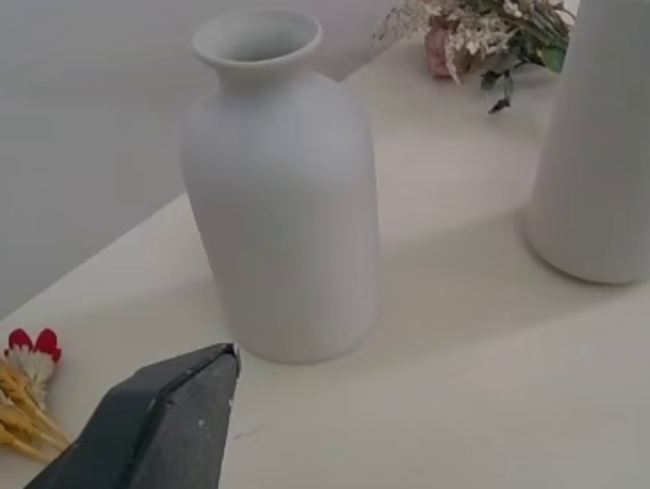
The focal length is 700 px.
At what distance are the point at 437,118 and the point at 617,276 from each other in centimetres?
18.1

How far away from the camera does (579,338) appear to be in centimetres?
30.5

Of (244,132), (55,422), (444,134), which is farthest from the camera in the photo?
(444,134)

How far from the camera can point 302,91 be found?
253mm

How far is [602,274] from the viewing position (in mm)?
321

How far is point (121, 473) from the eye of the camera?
0.215ft

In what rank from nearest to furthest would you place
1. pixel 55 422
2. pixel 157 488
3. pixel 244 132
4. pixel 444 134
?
1. pixel 157 488
2. pixel 244 132
3. pixel 55 422
4. pixel 444 134

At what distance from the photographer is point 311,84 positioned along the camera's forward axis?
0.256 m

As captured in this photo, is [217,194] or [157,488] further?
[217,194]

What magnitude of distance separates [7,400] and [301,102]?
171mm

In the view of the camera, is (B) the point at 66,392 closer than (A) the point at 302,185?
No

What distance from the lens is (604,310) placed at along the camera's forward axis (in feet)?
1.036

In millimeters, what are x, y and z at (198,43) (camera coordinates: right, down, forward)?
(-42, -67, 248)

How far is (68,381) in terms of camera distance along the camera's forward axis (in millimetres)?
321

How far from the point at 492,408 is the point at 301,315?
8.9 centimetres

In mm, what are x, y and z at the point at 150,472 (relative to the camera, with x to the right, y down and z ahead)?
(-17, 23, 70)

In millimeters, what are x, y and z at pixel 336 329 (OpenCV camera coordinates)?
(5, 38, 307)

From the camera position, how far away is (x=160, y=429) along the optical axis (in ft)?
0.240

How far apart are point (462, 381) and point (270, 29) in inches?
6.30

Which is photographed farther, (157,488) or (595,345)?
(595,345)

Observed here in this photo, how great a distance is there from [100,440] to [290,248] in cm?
20.4

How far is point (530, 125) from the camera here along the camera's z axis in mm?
441

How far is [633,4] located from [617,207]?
3.40 inches
